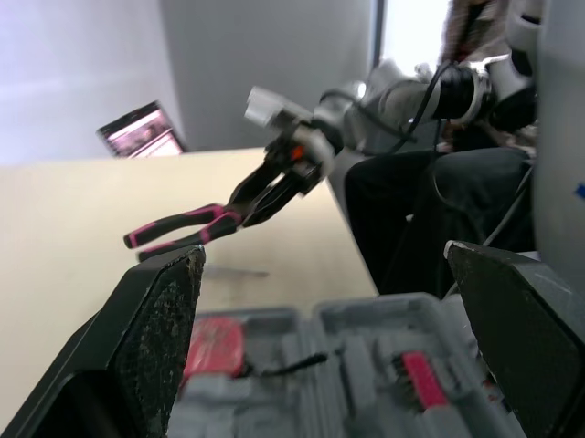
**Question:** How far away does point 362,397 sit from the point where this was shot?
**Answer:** 25.8 centimeters

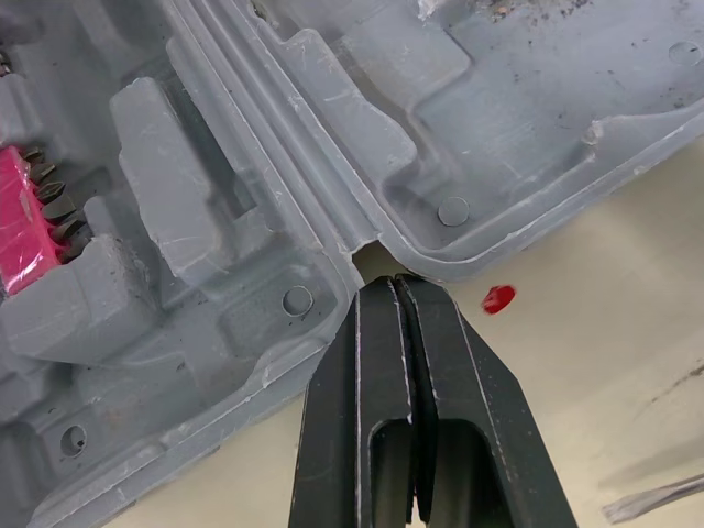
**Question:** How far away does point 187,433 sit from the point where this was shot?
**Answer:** 9.4 centimeters

